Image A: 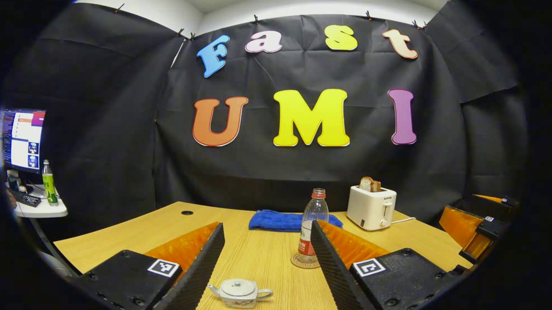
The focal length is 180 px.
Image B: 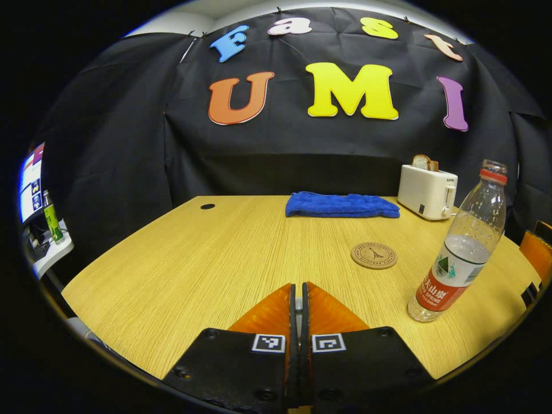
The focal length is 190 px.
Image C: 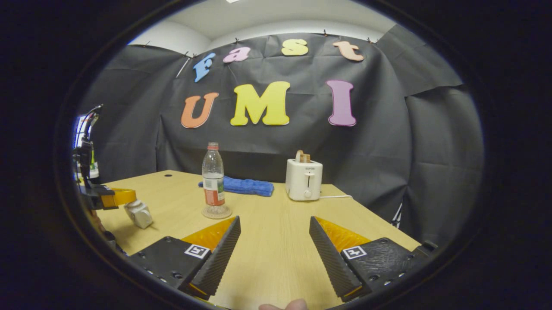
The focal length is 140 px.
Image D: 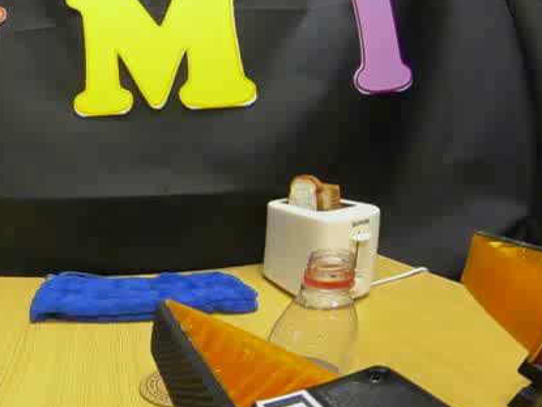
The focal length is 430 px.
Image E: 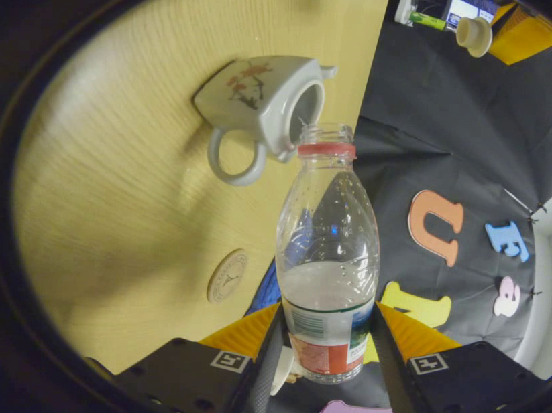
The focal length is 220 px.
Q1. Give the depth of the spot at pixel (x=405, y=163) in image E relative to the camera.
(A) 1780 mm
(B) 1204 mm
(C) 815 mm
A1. (C) 815 mm

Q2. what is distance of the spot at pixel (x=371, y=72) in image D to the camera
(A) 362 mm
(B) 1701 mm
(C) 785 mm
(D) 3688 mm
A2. (C) 785 mm

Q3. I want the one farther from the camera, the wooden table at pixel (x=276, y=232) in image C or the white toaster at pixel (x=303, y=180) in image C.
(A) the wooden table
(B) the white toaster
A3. (B) the white toaster

